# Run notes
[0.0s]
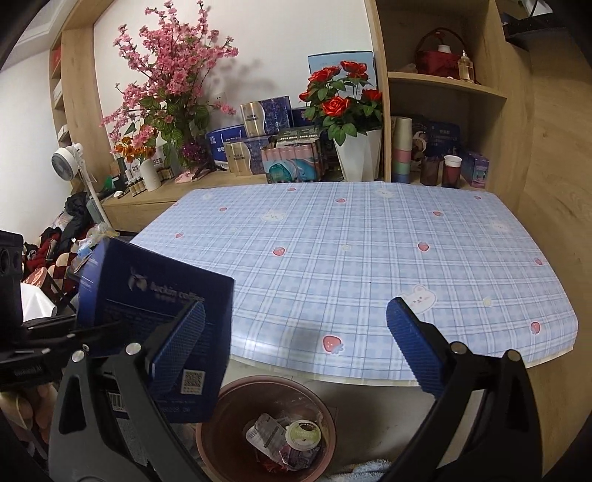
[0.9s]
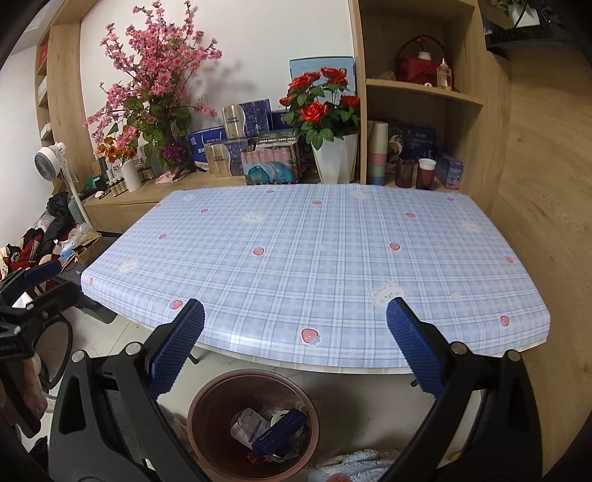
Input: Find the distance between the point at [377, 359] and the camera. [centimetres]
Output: 28.0
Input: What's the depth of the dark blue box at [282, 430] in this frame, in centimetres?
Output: 32.8
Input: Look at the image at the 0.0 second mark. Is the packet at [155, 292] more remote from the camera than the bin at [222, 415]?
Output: No
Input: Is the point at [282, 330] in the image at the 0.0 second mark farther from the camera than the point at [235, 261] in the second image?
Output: No
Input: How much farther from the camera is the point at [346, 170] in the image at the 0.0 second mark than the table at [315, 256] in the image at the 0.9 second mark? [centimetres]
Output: 27.1
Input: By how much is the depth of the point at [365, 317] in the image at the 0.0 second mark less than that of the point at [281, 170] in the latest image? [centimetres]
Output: 47.2
